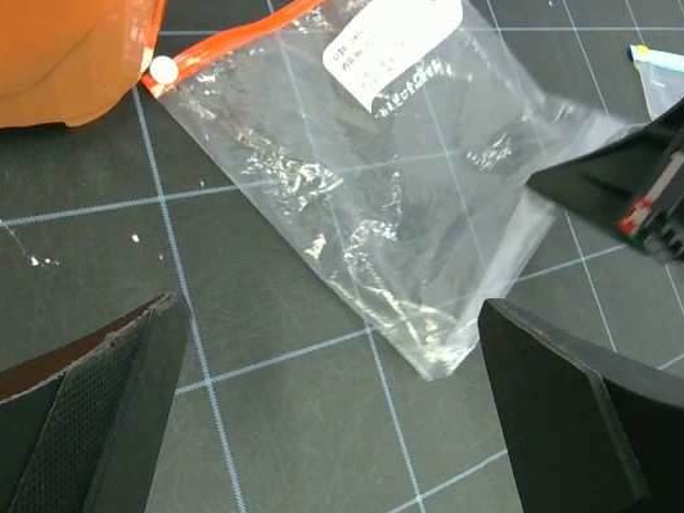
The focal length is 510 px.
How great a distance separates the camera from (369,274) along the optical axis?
0.34 metres

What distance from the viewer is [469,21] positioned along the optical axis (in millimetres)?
432

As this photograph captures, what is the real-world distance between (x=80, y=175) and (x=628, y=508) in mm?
287

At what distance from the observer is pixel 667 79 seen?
53.6cm

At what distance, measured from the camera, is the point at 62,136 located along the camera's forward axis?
27.8 cm

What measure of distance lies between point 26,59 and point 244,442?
0.690 ft

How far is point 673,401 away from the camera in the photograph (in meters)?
0.07

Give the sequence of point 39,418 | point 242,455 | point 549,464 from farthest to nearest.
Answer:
point 242,455 → point 549,464 → point 39,418

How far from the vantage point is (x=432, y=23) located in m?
0.38

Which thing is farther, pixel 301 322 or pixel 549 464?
pixel 301 322

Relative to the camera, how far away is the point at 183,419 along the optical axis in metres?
0.27

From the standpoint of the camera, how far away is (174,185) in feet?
0.97

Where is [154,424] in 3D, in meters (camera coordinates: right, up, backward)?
(-0.046, -0.042, -0.125)

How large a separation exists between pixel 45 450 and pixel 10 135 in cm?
24.8

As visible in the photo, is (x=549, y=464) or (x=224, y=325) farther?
(x=224, y=325)

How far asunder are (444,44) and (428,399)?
0.28m

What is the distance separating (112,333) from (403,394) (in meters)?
0.24

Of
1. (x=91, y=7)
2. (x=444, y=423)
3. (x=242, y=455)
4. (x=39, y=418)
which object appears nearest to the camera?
(x=39, y=418)

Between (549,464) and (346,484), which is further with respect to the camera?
(346,484)

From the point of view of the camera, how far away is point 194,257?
0.957 feet

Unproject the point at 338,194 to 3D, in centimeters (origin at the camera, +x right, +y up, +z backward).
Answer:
(-0.2, 4.2, -34.0)

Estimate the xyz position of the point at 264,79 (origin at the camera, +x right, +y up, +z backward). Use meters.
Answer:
(-0.052, 0.119, -0.337)

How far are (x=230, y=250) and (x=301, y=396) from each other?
9.6 cm
